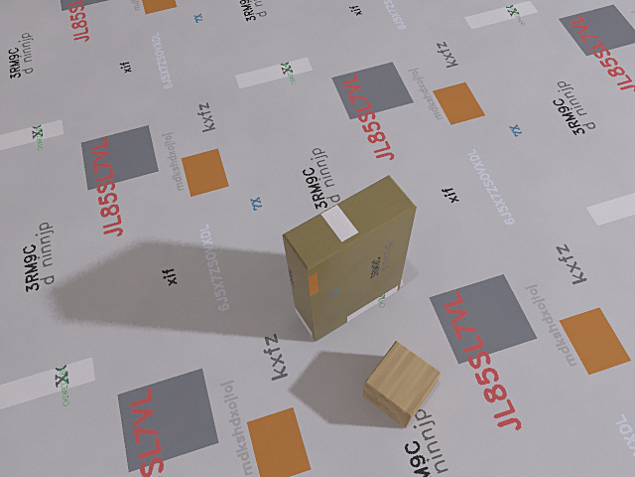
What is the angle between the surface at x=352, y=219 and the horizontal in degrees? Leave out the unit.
0
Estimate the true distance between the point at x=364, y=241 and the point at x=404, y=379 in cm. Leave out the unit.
7.1
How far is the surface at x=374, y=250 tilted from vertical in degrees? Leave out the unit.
0
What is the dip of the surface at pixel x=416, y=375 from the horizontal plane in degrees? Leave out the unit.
0
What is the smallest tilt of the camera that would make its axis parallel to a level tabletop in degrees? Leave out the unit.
61
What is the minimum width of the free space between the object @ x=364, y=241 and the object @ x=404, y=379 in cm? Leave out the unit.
2.7
